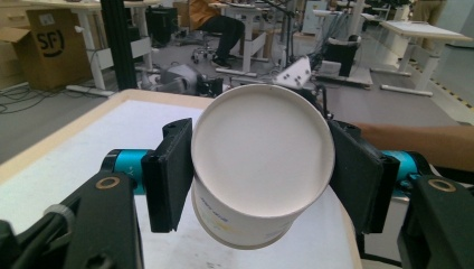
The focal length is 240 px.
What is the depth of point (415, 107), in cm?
227.3
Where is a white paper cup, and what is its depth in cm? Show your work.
Location: (262, 145)
Edges: (195, 166), (332, 166)
Apparent size = 332 - 195 = 137 px
Real size ≈ 5.0 cm
Depth = focal length × real size / apparent size = 240 × 5.0 / 137 = 8.8 cm
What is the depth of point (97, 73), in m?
2.02
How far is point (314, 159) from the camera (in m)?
0.09
